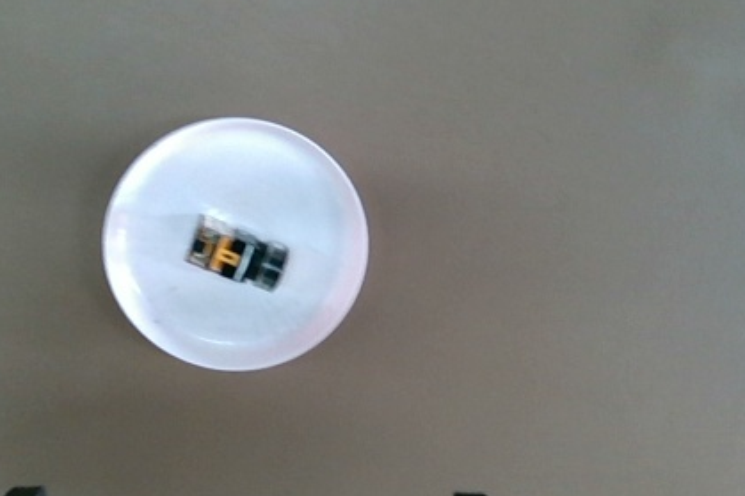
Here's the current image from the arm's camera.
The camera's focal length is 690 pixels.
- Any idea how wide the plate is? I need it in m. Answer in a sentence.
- It's about 0.187 metres across.
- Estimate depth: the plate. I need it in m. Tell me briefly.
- Roughly 0.498 metres.
